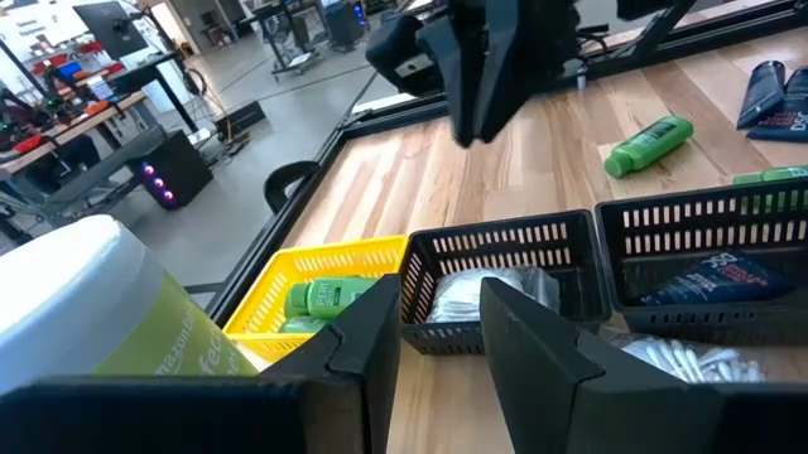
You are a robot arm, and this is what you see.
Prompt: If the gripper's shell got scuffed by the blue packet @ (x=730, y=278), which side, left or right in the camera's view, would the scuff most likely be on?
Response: right

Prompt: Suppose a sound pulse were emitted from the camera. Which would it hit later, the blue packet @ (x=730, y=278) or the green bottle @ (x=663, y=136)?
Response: the green bottle

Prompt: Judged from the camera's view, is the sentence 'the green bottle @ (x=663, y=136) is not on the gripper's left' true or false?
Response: true

